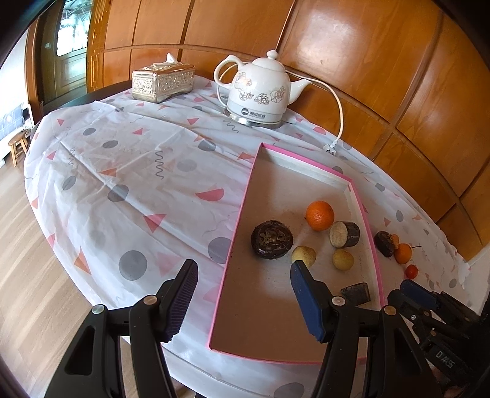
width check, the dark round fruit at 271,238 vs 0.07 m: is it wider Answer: no
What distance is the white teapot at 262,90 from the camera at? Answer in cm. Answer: 34.6
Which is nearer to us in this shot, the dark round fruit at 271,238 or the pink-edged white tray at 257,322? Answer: pink-edged white tray
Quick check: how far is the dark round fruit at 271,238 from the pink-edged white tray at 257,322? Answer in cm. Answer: 8.3
